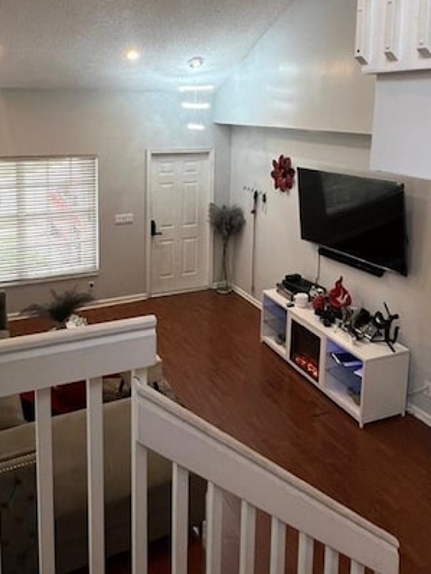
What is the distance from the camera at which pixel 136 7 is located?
3877 millimetres

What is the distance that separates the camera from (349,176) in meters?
4.65

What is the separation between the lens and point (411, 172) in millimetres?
1380

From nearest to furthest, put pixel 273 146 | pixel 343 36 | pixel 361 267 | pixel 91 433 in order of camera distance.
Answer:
pixel 91 433 < pixel 343 36 < pixel 361 267 < pixel 273 146

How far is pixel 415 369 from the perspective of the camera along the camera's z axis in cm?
449

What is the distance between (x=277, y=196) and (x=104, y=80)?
239cm

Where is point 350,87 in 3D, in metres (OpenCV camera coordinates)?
(1.09, -1.60, 4.02)

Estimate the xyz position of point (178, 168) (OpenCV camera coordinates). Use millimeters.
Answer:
(-484, -1568, 6638)

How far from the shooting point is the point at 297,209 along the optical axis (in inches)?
225

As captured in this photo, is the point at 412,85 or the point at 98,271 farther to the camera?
the point at 98,271

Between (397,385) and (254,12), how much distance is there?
337 centimetres

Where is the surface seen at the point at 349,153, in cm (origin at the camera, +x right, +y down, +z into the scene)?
(123, -125, 476)

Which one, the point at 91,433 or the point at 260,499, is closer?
the point at 91,433

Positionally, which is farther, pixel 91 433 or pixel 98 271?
pixel 98 271

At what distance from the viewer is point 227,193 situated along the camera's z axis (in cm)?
706

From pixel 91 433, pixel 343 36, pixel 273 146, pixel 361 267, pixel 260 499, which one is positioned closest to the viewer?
pixel 91 433

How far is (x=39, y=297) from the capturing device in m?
6.29

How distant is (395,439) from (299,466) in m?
0.84

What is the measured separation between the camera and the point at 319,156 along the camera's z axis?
5180mm

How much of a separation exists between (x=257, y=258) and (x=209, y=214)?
90 centimetres

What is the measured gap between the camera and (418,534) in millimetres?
3413

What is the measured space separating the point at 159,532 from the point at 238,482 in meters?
1.72

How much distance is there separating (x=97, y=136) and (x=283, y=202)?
2324 mm
